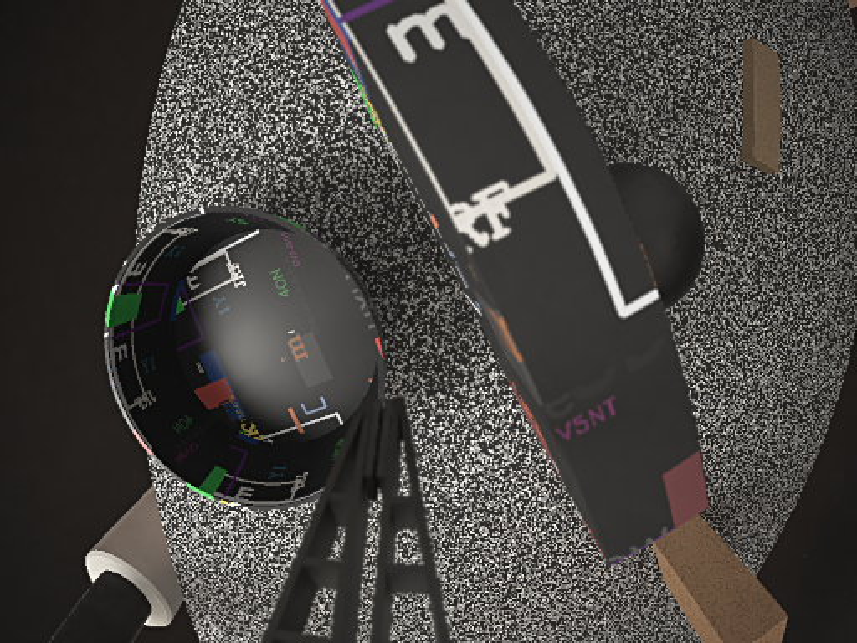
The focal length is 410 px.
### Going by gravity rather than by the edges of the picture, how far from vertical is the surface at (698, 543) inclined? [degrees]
0°.

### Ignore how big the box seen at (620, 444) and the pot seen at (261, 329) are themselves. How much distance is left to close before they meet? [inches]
1.3 inches.

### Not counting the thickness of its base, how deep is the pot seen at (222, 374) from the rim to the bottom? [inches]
2.0 inches.

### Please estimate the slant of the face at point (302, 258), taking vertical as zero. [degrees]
90°.

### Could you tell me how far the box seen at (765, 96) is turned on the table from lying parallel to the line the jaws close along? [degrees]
79°.

